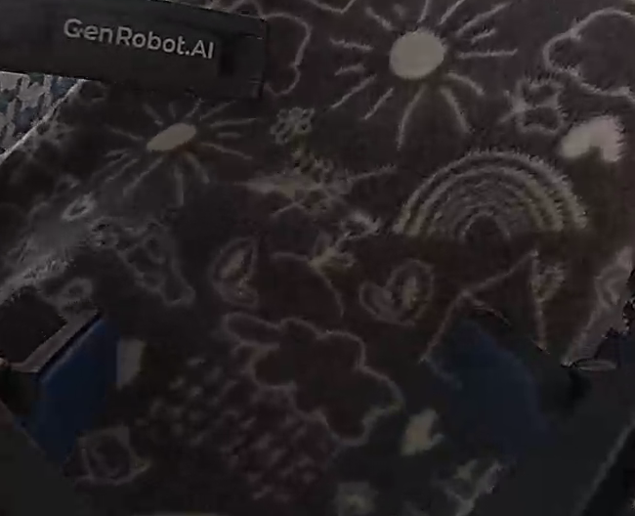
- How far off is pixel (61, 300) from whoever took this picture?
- 170 mm
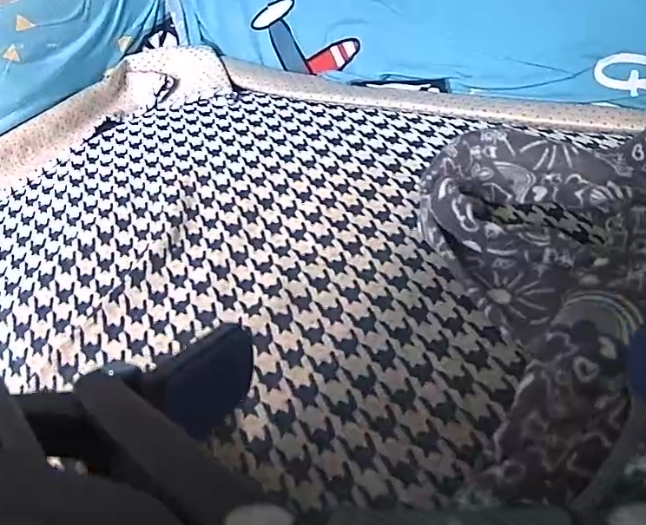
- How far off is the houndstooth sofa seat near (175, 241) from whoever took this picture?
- 495 mm
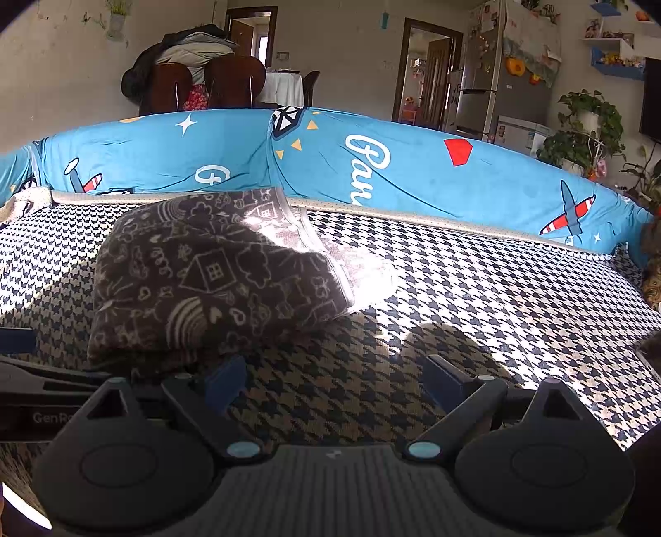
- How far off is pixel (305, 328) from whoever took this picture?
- 253 mm
